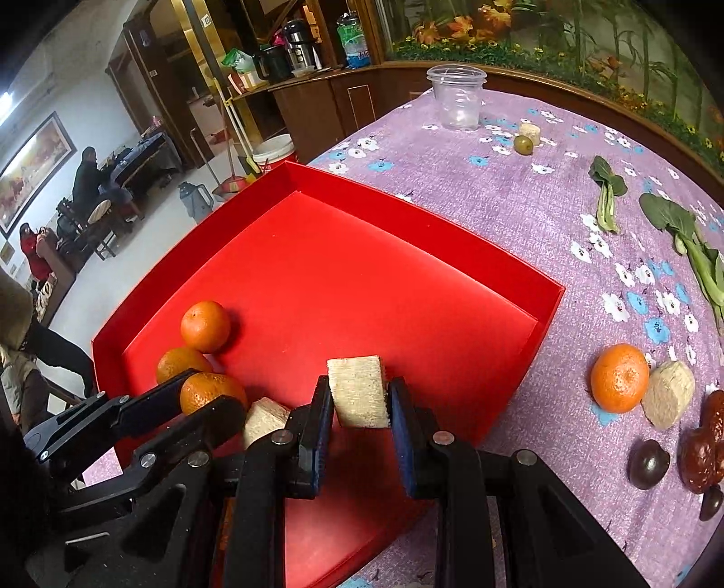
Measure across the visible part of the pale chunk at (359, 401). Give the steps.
Physical span ≈ 3.0 cm
Opposite edges: (354, 357), (362, 427)
Span in the image = √((362 - 354)² + (427 - 357)²) = 70 px
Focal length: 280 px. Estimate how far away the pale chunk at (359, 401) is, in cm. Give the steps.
Distance from the camera = focal length × physical span / span in the image = 280 × 3.0 / 70 = 12.0 cm
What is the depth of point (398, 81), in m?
0.934
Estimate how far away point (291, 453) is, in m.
0.073
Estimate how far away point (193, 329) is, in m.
0.145
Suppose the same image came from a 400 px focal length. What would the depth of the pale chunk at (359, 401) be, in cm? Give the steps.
Distance from the camera = focal length × physical span / span in the image = 400 × 3.0 / 70 = 17.1 cm
